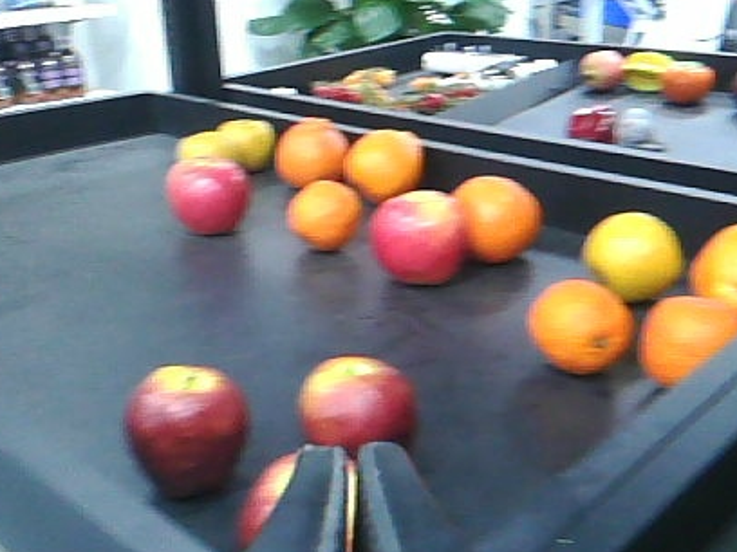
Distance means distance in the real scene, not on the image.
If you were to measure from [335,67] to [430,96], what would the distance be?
1.018 ft

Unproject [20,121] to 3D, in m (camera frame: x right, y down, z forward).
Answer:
(-0.538, -0.239, 1.382)

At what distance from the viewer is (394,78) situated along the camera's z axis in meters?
1.962

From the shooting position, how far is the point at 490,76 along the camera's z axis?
176.8 cm

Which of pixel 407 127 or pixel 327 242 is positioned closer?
pixel 327 242

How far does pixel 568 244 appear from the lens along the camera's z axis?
3.319 ft

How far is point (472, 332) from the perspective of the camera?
0.800 meters

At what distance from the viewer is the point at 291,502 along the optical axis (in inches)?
3.94

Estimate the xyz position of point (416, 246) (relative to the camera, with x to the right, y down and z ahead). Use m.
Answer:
(0.045, -0.029, 0.864)

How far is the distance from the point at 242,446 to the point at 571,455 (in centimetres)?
22.6

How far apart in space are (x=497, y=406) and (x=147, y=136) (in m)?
1.023

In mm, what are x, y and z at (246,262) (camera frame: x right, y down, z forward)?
(-134, -15, 972)

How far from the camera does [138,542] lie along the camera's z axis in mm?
432

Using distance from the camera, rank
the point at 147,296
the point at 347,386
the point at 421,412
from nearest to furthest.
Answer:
the point at 347,386 → the point at 421,412 → the point at 147,296

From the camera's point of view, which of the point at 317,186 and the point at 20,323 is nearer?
the point at 20,323

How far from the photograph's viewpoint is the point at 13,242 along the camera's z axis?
1034 millimetres

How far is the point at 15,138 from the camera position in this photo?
1.384 meters

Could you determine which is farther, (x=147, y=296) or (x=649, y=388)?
(x=147, y=296)

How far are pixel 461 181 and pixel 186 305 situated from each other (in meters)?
0.423

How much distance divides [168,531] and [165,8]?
122.4 cm

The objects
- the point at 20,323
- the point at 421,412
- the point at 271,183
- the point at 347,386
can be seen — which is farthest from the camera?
the point at 271,183

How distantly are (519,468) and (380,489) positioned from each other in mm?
524

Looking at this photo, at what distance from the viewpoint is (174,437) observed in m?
0.541
